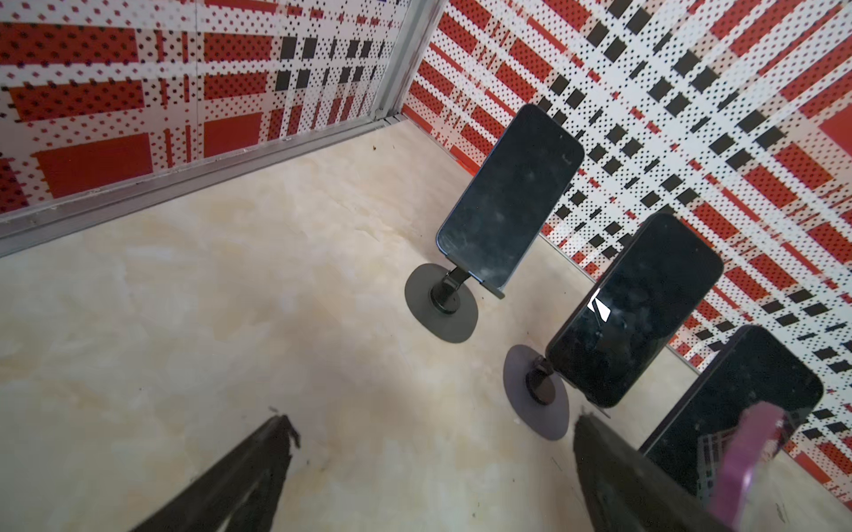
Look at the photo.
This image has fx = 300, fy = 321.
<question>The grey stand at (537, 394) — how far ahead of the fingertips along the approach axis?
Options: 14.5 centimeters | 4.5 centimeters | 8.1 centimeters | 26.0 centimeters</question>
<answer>14.5 centimeters</answer>
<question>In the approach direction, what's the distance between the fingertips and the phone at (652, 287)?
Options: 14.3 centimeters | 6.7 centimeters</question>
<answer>14.3 centimeters</answer>
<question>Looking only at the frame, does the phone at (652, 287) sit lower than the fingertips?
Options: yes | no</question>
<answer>no</answer>
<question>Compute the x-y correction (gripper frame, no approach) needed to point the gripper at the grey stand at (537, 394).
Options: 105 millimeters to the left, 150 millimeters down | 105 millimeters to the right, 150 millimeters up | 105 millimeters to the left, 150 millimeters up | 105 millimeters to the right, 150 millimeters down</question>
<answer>105 millimeters to the right, 150 millimeters down</answer>
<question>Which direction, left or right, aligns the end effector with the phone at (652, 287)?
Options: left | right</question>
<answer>right</answer>
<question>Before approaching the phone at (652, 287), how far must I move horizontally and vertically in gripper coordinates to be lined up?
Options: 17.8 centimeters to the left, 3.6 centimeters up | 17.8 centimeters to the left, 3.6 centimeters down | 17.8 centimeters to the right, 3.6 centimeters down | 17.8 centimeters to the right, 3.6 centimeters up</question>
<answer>17.8 centimeters to the right, 3.6 centimeters down</answer>
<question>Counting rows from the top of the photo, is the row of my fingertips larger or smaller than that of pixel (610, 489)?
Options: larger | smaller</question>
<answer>smaller</answer>
